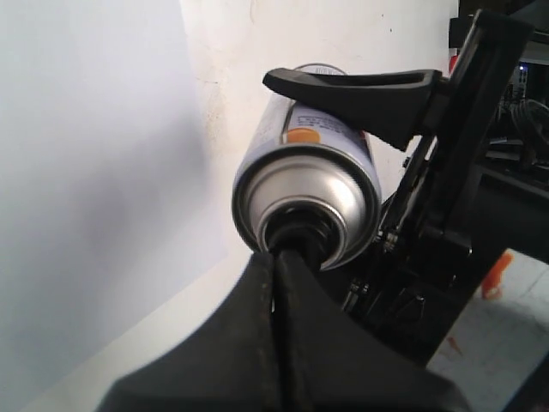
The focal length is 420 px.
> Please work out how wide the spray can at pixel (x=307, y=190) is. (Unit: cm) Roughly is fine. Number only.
6
